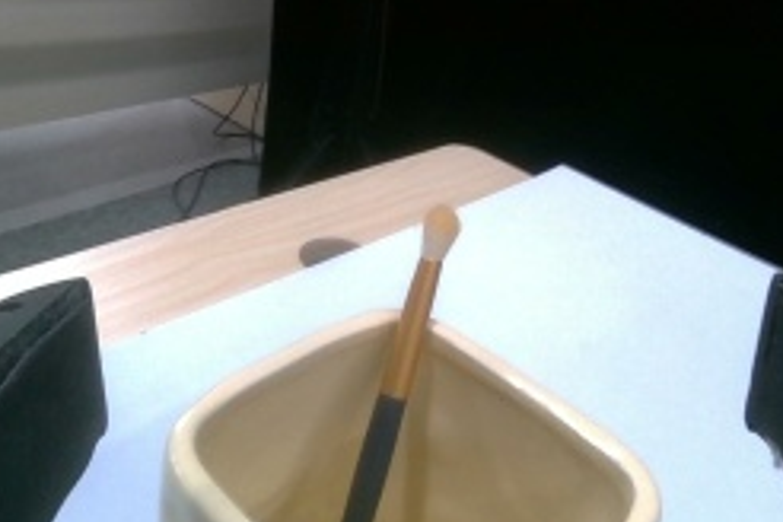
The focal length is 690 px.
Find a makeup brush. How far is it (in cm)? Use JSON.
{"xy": [437, 224], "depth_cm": 16.7}
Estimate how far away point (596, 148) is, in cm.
114.9
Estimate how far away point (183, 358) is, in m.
0.302
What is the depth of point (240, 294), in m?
0.348
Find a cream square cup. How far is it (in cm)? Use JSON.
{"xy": [517, 517], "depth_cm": 17.3}
